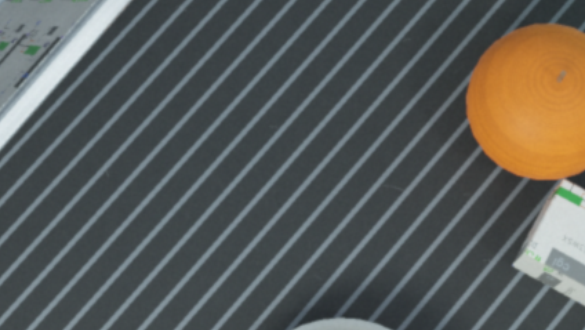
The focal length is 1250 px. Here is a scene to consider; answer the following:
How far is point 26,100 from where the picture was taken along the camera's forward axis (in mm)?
450

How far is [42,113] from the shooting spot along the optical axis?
63.7cm

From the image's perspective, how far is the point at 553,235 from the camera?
581 mm

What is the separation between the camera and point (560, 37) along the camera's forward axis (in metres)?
0.58
